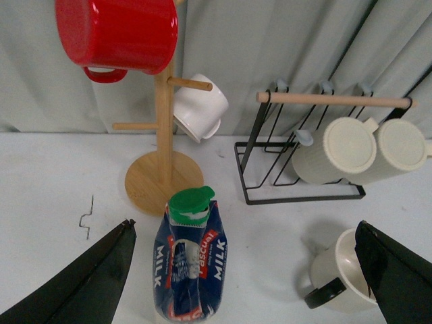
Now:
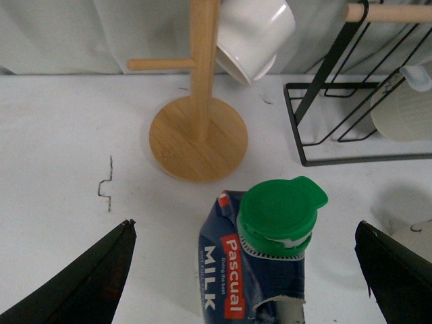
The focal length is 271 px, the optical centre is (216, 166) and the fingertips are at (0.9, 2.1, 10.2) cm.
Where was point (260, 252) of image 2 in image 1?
[177, 222]
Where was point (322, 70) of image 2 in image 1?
[252, 132]
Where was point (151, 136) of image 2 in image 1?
[126, 180]
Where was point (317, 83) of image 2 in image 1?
[251, 142]
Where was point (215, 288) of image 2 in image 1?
[162, 272]
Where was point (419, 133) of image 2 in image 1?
[321, 176]
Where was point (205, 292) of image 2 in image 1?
[155, 277]
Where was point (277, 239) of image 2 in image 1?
[185, 213]
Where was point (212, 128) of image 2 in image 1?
[175, 174]
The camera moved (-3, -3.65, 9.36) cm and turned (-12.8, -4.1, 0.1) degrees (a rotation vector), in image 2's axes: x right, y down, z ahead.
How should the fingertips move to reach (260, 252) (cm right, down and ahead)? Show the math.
Same point in image 1: (177, 222)
Lens distortion: small
Corrected for the turn = (177, 222) rotated by (12.8, 4.1, -0.1) degrees = (197, 161)
Shift in y = 161 - 252 = -91 px
Pixels from centre = 161 - 166 = -5 px
Depth = (focal length * move down - pixels from centre * move ahead) / shift = (271 * (-3.65) - (-5) * 9.36) / (-91) = (-989.15 - (-46.8)) / (-91) = -942.35 / (-91) = 10.4 cm
Right of the camera = (x - centre x) * depth / focal length = (260 - 216) * 10.4 / 271 = 1.7 cm
Down from the camera = (y - centre y) * depth / focal length = (252 - 166) * 10.4 / 271 = 3.3 cm
Offset = (right, down, depth) - fingertips = (1.7, 3.3, 10.4) - (0.9, 2.1, 10.2) = (0.8, 1.2, 0.2) cm
Between the fingers? maybe
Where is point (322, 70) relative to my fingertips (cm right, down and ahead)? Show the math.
Same point in image 1: (252, 132)
Lens distortion: small
Corrected for the turn = (252, 132) rotated by (12.8, 4.1, -0.1) degrees = (275, 67)
Shift in x = 275 - 322 = -47 px
Pixels from centre = 275 - 216 = 59 px
Depth = (focal length * move right - pixels from centre * move ahead) / shift = (271 * (-3) - 59 * 9.36) / (-47) = (-813 - 552.24) / (-47) = -1365.24 / (-47) = 29.0 cm
Right of the camera: about 11.5 cm
Down from the camera: about -10.3 cm
Offset = (right, down, depth) - fingertips = (11.5, -10.3, 29.0) - (0.9, 2.1, 10.2) = (10.6, -12.4, 18.8) cm
Between the fingers? no
